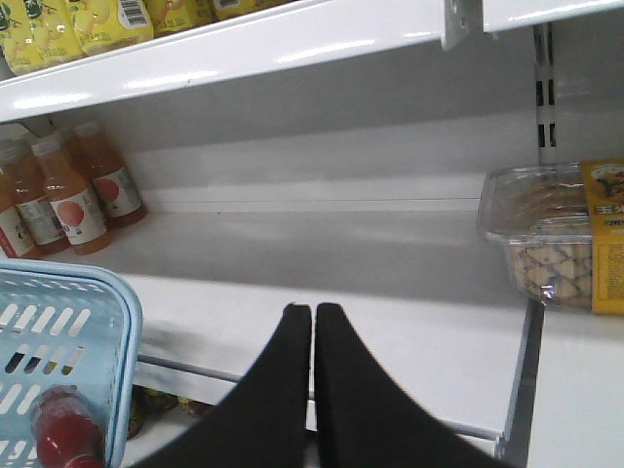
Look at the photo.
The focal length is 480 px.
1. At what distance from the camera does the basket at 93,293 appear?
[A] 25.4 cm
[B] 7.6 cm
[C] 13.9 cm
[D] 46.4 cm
D
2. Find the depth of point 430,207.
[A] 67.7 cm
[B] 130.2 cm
A
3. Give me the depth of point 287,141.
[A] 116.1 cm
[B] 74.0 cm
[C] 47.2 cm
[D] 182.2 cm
B
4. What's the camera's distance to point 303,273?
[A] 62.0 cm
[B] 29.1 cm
A
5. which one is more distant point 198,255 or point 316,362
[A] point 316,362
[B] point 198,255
B
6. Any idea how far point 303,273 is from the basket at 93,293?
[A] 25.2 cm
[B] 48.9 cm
A
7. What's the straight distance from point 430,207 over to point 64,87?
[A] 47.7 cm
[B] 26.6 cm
A
